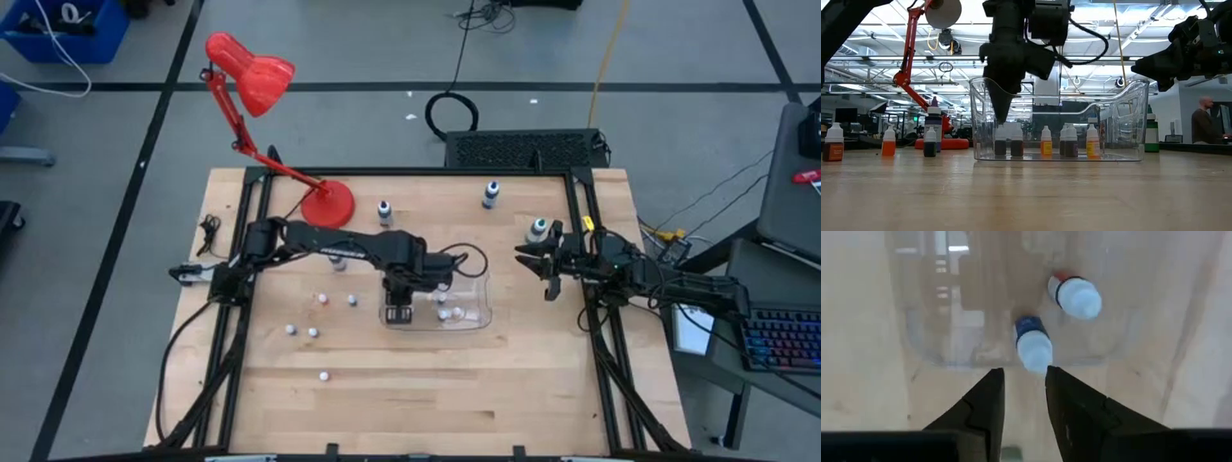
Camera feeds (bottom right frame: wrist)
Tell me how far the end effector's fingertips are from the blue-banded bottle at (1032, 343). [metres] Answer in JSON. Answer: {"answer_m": 0.020}
